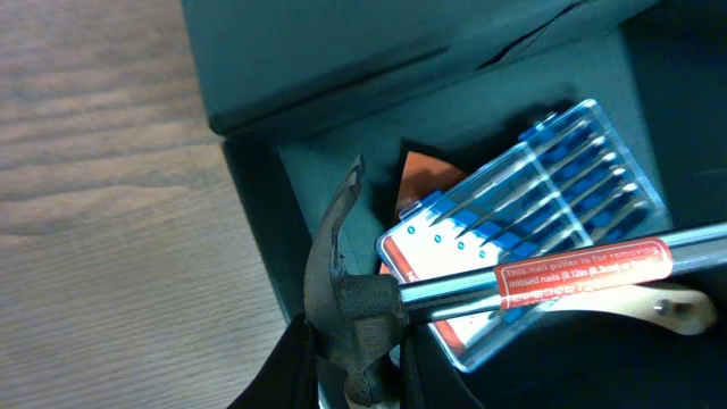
**How far does point (553, 244) lie from the point of view of this shot?
[A] 379 mm
[B] 177 mm**
[B] 177 mm

**camera distance: point (21, 341) less than point (485, 44)?
[A] Yes
[B] No**
[B] No

**the camera and point (562, 361) more than 100 mm apart?
[A] Yes
[B] No**
[A] Yes

